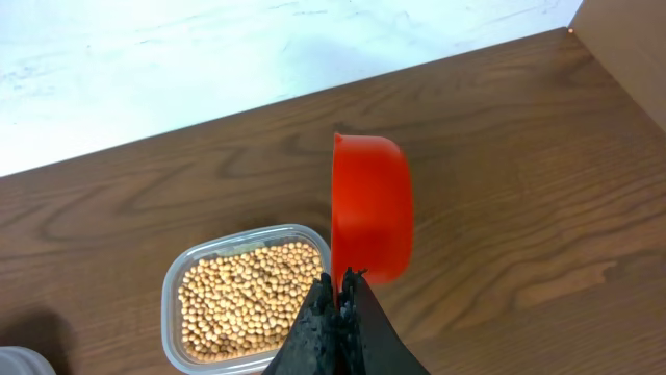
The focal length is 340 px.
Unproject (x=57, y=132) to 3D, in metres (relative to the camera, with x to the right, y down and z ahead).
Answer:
(-0.349, -0.068, 0.430)

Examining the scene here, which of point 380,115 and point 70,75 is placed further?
point 380,115

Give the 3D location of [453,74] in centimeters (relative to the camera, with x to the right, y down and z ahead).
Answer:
(18.3, -16.5, 50.0)

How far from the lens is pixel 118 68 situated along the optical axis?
1.249 ft

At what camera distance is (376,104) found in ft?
1.585

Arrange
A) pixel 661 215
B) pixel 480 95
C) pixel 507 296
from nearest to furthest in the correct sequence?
pixel 507 296, pixel 661 215, pixel 480 95

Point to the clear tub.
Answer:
(169,303)

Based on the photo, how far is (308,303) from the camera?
0.281 ft

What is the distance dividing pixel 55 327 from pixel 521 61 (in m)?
0.697

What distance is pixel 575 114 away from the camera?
1.476 feet

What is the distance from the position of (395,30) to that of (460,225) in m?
0.269

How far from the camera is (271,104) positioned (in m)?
0.497

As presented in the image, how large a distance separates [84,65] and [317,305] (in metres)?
0.422

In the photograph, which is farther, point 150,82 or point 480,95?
point 480,95

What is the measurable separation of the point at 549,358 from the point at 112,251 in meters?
0.491

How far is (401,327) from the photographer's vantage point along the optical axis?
34.6 cm

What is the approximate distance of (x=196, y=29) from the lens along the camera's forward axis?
371 mm

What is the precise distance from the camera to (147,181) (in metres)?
0.450

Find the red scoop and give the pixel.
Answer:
(372,209)
